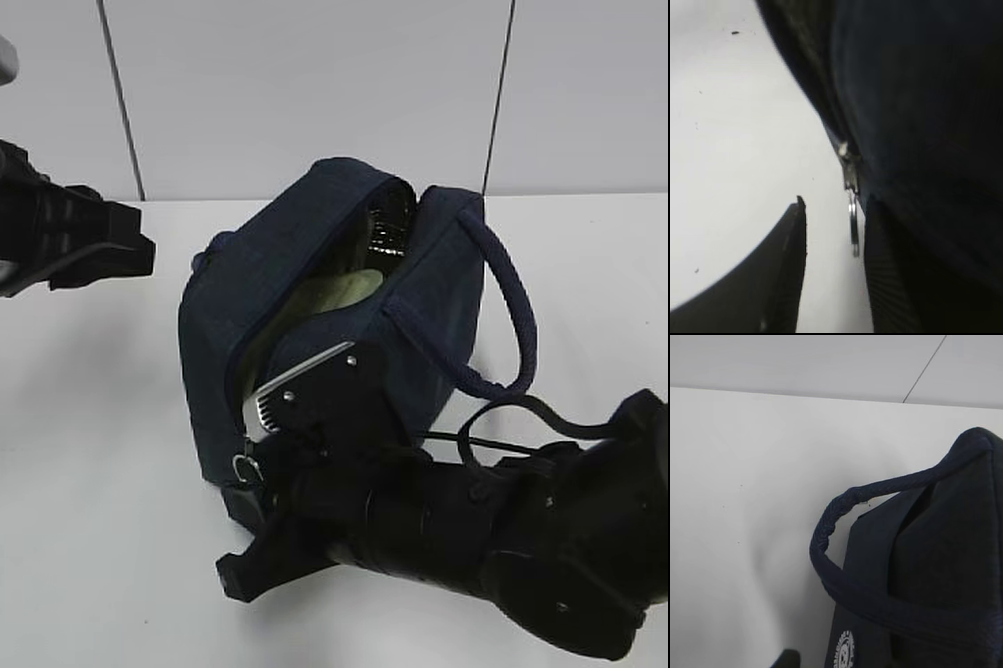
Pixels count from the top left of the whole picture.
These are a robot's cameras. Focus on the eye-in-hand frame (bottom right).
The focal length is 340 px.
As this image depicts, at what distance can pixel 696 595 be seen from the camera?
28.7cm

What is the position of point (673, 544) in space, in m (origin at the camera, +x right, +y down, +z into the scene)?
(-0.141, 0.037, 0.296)

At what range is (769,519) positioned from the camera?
33.5 cm

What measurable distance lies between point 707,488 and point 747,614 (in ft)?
0.402

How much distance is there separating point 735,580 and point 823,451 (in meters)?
0.173

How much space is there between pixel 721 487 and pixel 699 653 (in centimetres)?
14.6

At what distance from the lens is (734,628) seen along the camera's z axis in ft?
0.941

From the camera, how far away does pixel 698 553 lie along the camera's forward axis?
0.300m

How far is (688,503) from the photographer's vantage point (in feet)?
1.029

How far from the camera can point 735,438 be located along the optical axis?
1.174ft

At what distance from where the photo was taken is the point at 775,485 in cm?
35.3

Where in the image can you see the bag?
[955,564]

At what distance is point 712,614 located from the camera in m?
0.285

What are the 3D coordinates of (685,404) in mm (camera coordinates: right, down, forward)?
(-157, -101, 353)

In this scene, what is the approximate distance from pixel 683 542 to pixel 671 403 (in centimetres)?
14.8
